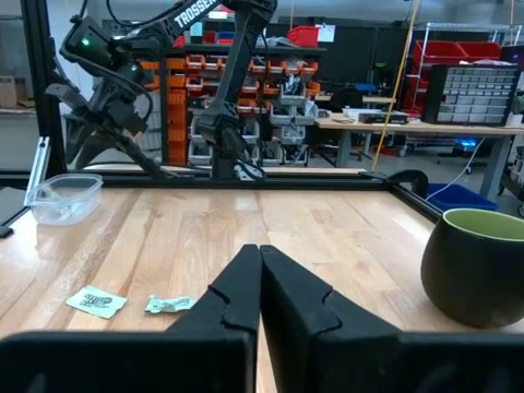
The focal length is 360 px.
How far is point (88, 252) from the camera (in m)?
0.49
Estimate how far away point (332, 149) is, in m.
2.79
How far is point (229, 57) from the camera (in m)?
0.70
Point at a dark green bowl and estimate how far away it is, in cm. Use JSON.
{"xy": [493, 268], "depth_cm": 32.8}
